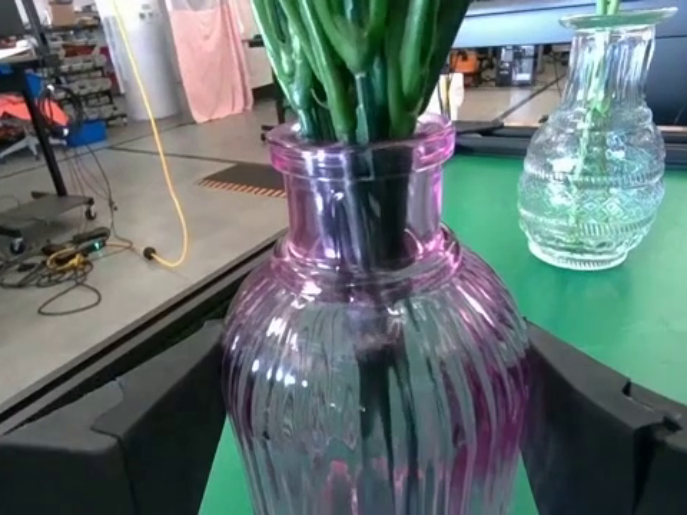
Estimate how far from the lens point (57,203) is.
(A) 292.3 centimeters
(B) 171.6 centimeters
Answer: (A) 292.3 centimeters
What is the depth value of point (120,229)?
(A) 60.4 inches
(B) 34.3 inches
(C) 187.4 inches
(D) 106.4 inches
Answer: (D) 106.4 inches
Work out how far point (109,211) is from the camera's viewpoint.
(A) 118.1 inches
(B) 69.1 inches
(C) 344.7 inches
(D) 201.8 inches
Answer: (A) 118.1 inches
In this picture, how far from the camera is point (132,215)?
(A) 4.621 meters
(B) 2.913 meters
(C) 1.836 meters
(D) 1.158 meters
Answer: (B) 2.913 meters
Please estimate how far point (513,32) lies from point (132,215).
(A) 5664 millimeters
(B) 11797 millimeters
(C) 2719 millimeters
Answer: (C) 2719 millimeters
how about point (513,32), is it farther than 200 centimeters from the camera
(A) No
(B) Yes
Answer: (A) No
